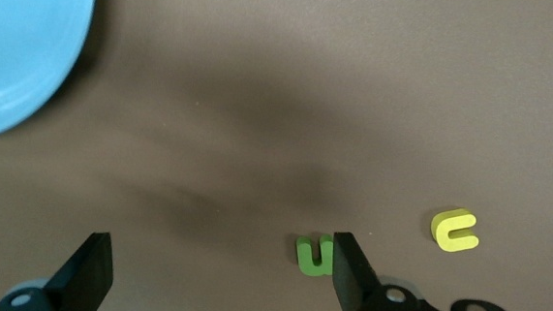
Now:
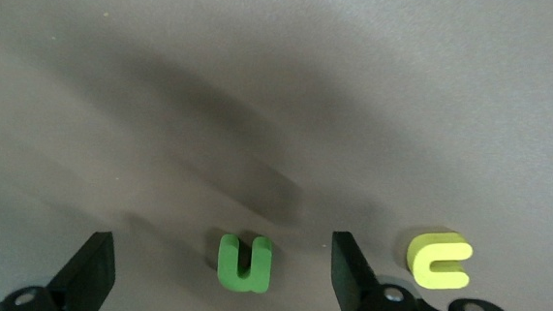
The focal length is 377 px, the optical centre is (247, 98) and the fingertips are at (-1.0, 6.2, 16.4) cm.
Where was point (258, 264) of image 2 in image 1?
[326, 254]
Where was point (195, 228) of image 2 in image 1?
[277, 236]
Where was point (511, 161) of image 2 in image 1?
[492, 150]
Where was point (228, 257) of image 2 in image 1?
[304, 253]
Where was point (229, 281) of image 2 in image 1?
[308, 270]
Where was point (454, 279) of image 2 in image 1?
[468, 241]
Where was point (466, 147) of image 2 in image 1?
[456, 143]
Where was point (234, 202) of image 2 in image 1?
[301, 213]
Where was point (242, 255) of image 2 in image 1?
[314, 250]
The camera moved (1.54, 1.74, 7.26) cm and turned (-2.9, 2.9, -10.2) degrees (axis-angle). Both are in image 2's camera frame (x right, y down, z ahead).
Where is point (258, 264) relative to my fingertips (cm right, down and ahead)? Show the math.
In image 1: (326, 254)
Lens distortion: small
Without the rotation = (326, 254) rotated by (2.9, -2.9, 10.2) degrees = (279, 241)
Parallax in y = 241 − 264 = -23 px
Pixels from centre = 241 − 98 = 143 px
Depth = (focal length × move down − pixels from centre × move ahead) / parallax = (377 × 1.74 − 143 × 7.26) / (-23) = (655.98 − 1038.18) / (-23) = -382.2 / (-23) = 16.6 cm
Right of the camera = (x − centre x) × depth / focal length = (258 − 247) × 16.6 / 377 = 0.5 cm
Down from the camera = (y − centre y) × depth / focal length = (264 − 98) × 16.6 / 377 = 7.3 cm
From the fingertips = (right, down, depth) − fingertips = (0.5, 7.3, 16.6) − (-1.0, 6.2, 16.4) = (1.5, 1.1, 0.2) cm
Would the fingertips close on that exact spot? maybe
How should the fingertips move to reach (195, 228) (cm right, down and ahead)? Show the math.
In image 1: (277, 236)
Lens distortion: small
Without the rotation = (277, 236) rotated by (2.9, -2.9, 10.2) degrees = (235, 216)
Parallax in x = 235 − 195 = 40 px
Pixels from centre = 235 − 247 = -12 px
Depth = (focal length × move right − pixels from centre × move ahead) / parallax = (377 × 1.54 − (-12) × 7.26) / 40 = (580.58 − (-87.12)) / 40 = 667.7 / 40 = 16.7 cm
Right of the camera = (x − centre x) × depth / focal length = (195 − 247) × 16.7 / 377 = -2.3 cm
Down from the camera = (y − centre y) × depth / focal length = (228 − 98) × 16.7 / 377 = 5.8 cm
From the fingertips = (right, down, depth) − fingertips = (-2.3, 5.8, 16.7) − (-1.0, 6.2, 16.4) = (-1.3, -0.4, 0.3) cm
Would the fingertips close on that exact spot? yes
